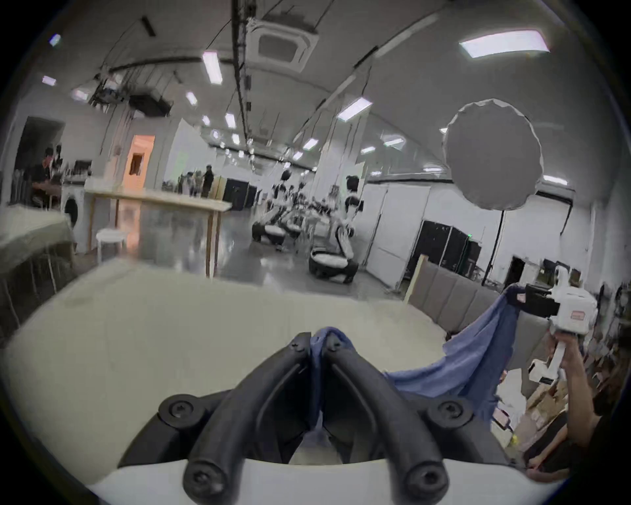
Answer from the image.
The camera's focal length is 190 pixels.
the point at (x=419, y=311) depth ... 1.14 meters
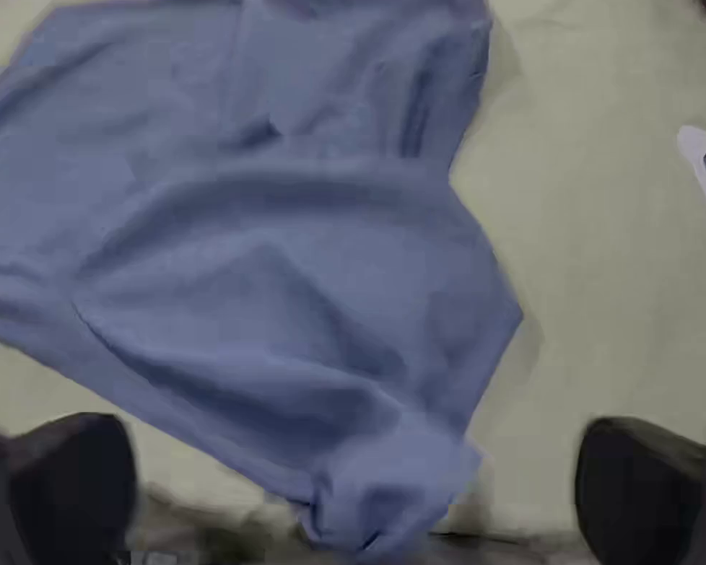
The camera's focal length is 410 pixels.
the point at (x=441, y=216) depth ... 0.19 meters
